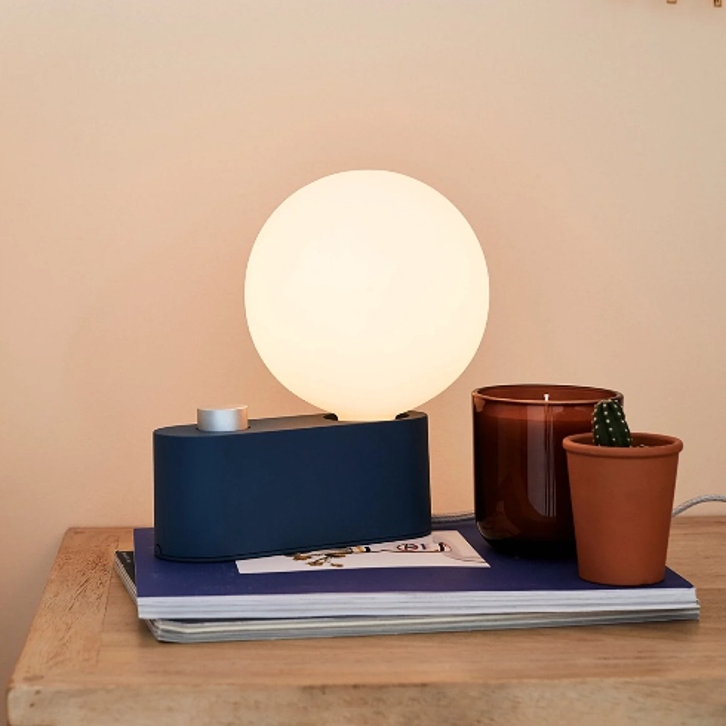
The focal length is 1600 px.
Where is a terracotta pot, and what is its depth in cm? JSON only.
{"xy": [623, 507], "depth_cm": 90.8}
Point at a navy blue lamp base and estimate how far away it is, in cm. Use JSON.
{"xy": [288, 486], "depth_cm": 98.3}
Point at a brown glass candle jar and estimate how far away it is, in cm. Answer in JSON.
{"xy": [528, 464], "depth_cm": 97.2}
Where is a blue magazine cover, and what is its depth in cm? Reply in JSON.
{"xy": [387, 588], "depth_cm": 89.8}
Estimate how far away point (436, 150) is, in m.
1.20
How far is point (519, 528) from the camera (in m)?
0.97
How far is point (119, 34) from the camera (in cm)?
116.1
